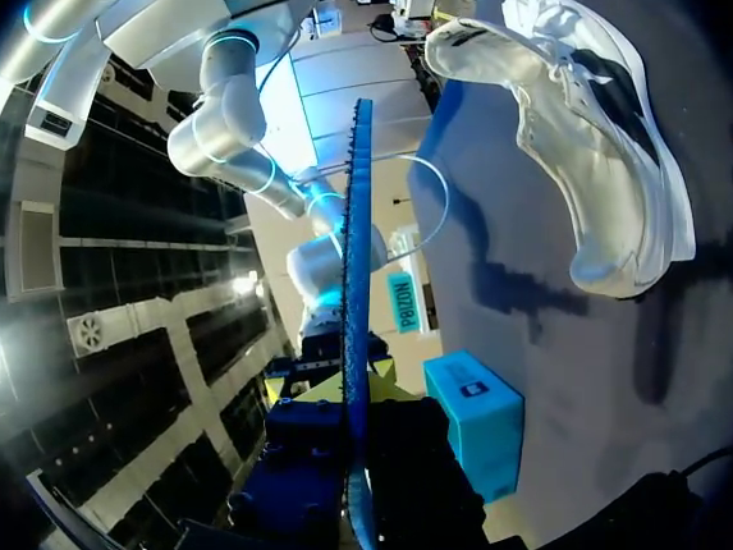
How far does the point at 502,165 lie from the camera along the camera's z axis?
0.37m

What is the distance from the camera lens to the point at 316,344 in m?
0.32

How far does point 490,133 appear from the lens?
36.7cm

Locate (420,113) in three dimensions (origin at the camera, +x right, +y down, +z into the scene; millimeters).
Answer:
(502, -1470, 2116)

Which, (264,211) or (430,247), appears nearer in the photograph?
(430,247)

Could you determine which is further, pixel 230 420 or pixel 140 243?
pixel 230 420

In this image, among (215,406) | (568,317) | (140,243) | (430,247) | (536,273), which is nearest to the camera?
(568,317)

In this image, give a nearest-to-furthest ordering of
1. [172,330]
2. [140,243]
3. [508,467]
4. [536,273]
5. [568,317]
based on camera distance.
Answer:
1. [568,317]
2. [536,273]
3. [508,467]
4. [140,243]
5. [172,330]

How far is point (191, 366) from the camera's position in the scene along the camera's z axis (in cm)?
416.5

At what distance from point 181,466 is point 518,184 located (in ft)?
18.81

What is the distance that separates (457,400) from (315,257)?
1.330 feet

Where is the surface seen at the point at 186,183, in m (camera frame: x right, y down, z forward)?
(-3.905, -1.979, 4.678)

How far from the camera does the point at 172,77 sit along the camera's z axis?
1.225 feet

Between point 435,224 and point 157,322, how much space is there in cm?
489.8

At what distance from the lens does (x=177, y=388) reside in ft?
12.14

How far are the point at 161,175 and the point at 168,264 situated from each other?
1.84 m

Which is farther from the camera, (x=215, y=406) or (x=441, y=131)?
(x=215, y=406)

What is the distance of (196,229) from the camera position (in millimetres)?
4924

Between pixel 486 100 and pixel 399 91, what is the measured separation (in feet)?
7.38

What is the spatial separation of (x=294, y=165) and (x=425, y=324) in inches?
60.18

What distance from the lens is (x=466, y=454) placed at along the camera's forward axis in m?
0.41

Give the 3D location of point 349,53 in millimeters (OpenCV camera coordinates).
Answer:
(-139, -2143, 1962)

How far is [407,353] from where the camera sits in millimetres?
2629
